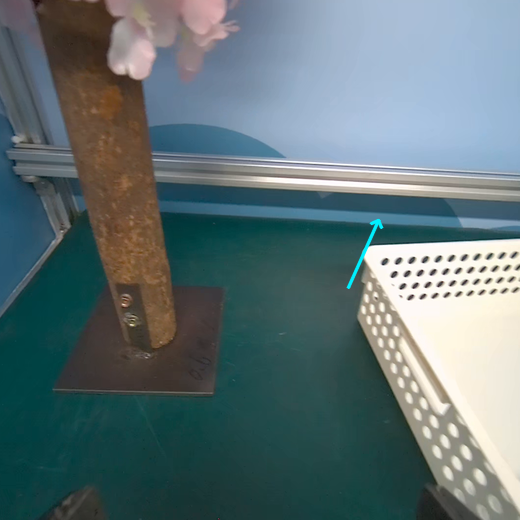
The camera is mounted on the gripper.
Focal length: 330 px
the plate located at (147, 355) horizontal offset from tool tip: 10.6 centimetres to the left
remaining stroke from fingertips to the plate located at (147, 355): 19.3 centimetres
